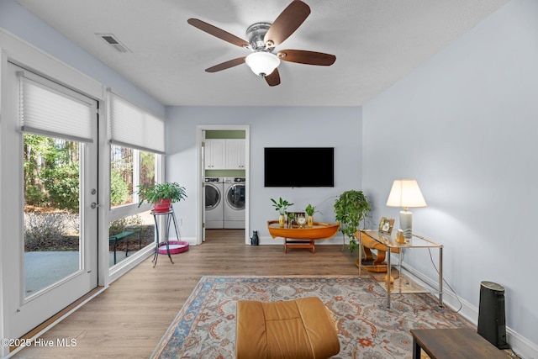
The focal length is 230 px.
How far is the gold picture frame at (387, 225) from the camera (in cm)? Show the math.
Edges: (387, 217), (384, 234)
Physical size ≈ 19.7 cm
Apparent size = √((387 - 384)² + (234 - 217)²) = 17 px
Distance from the camera = focal length × physical size / apparent size = 230 × 19.7 / 17 = 266.5 cm
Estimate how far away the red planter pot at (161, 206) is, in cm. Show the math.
Edges: (153, 206), (170, 206)
Physical size ≈ 24.9 cm
Apparent size = 170 - 153 = 17 px
Distance from the camera = focal length × physical size / apparent size = 230 × 24.9 / 17 = 336.9 cm
